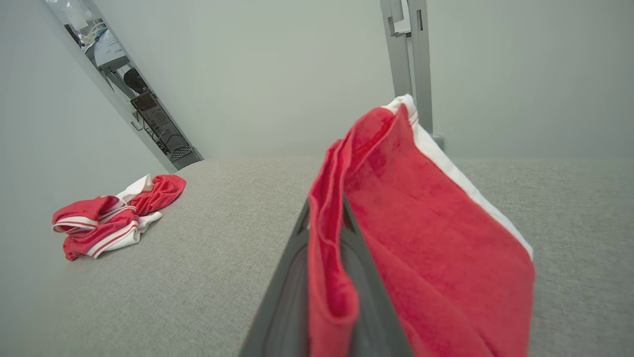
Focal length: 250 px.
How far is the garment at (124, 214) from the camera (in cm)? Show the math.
Real size ≈ 20.1 cm
Edges: (66, 237), (178, 195)
Size in the image = √((178 - 66)² + (237 - 195)²) = 120 px
Distance from the camera = focal length × real size / size in the image = 250 × 20.1 / 120 = 41.9 cm
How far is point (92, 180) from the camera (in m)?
0.735
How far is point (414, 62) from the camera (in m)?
0.496
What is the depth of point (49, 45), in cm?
62.4
